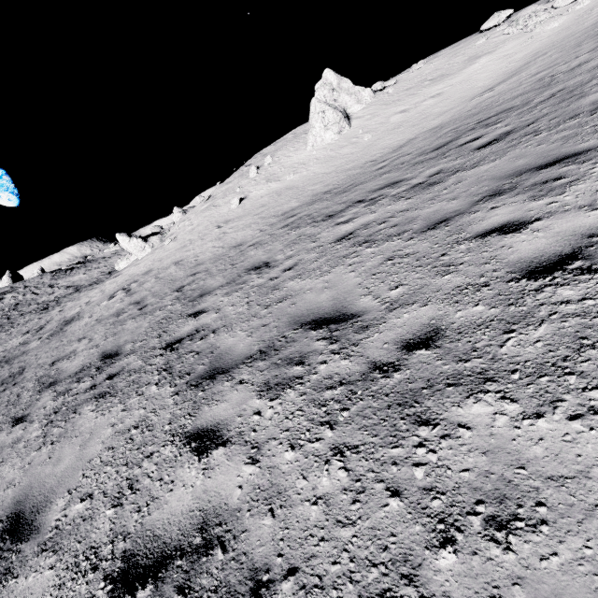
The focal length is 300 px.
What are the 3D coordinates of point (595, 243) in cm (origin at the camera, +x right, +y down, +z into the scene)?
(264, -49, 266)

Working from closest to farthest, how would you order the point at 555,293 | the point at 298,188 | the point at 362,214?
the point at 555,293 < the point at 362,214 < the point at 298,188

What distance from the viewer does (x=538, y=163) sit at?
15.2 ft

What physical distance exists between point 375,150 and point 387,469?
1456cm

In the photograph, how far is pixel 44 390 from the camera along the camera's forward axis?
7.14m

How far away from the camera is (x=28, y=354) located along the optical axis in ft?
39.8

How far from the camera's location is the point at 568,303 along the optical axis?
7.46ft

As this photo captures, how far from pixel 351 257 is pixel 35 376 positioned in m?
9.69

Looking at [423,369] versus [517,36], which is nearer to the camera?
[423,369]

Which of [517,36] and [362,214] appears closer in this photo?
[362,214]

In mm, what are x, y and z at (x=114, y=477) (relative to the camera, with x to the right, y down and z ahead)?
(-1966, 1906, 3186)

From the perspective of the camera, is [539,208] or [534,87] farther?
[534,87]

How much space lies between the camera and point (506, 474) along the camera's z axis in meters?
1.59

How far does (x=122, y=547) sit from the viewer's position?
2.40 meters

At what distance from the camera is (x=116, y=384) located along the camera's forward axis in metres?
5.45

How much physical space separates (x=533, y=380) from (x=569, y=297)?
89 centimetres

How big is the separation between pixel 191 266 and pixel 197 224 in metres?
7.30

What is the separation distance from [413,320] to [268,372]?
1.71m

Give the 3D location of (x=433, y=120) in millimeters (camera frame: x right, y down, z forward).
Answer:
(5914, -7892, 13188)

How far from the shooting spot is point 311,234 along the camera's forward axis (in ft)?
25.7

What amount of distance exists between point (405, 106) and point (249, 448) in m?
19.3

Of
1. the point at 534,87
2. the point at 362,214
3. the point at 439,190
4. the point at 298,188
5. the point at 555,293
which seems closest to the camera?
the point at 555,293

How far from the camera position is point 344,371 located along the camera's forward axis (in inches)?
115
